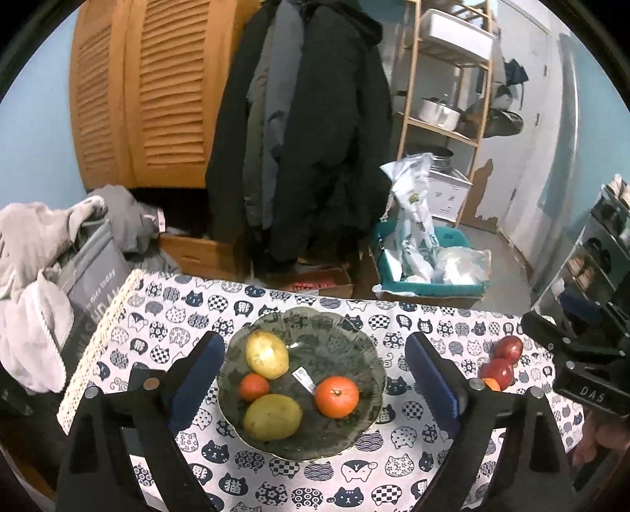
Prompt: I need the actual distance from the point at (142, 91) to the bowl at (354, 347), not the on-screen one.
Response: 87.6 cm.

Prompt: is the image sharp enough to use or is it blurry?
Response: It's mostly sharp and evenly lit, with the tabletop pattern clearly visible.

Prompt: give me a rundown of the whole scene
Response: A table with a cat-print cloth holds a dark glass bowl of round yellow and orange produce, with a few red items off to the right. Black gripper parts reach in from the bottom and another dark device is at the right edge. Behind are hanging dark jackets, a louvered wooden door, a shelf rack with pots and containers, and a shoe rack.

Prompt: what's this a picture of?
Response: A wide-angle gripper view of a bowl of produce on a patterned tablecloth in a cluttered room.

